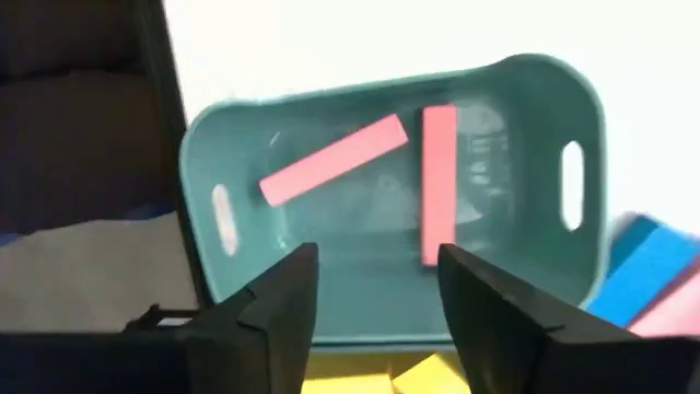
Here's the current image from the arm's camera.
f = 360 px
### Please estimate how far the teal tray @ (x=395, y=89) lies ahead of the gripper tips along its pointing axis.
Around 0.07 meters to go.

